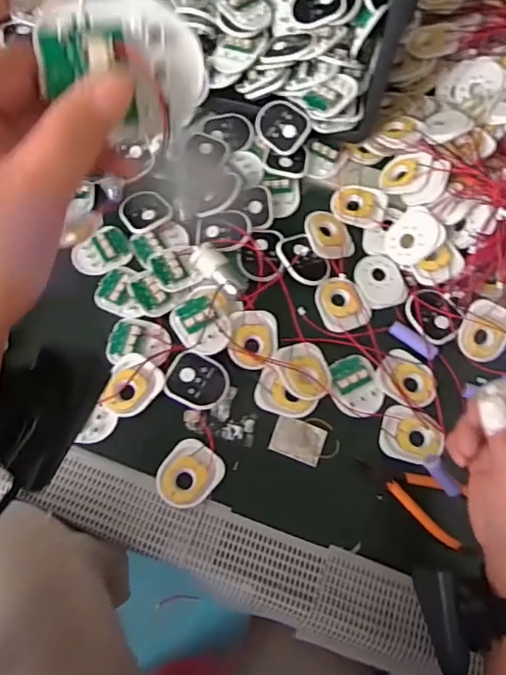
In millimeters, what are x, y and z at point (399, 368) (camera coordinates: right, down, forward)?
(144, 30, 512)

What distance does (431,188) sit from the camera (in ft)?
1.785

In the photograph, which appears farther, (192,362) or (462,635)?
(192,362)

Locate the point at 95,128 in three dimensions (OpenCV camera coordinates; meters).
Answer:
(-0.055, -0.073, 0.182)

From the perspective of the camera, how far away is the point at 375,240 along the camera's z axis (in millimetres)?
559

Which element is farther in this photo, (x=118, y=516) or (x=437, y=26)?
(x=437, y=26)

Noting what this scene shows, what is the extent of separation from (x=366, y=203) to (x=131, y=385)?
314 millimetres

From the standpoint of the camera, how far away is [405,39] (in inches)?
25.07

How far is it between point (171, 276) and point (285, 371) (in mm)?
148

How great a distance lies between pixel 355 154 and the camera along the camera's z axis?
0.598 metres

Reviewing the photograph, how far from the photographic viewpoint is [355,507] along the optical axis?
0.465m

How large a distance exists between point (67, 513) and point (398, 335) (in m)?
0.349

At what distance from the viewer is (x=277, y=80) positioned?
1.874 ft

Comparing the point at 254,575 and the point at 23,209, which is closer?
the point at 23,209

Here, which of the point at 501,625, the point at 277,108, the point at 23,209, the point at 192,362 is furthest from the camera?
the point at 277,108

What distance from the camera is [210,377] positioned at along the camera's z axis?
494 millimetres

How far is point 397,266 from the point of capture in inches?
21.59

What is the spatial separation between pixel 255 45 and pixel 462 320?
367 mm

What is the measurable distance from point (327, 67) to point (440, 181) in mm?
173

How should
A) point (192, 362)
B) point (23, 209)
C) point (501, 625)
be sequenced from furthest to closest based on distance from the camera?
point (192, 362), point (501, 625), point (23, 209)

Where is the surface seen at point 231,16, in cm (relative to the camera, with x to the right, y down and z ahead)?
(-2.3, -34.2, 55.5)

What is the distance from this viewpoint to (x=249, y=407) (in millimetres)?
499

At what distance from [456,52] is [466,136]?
0.148m
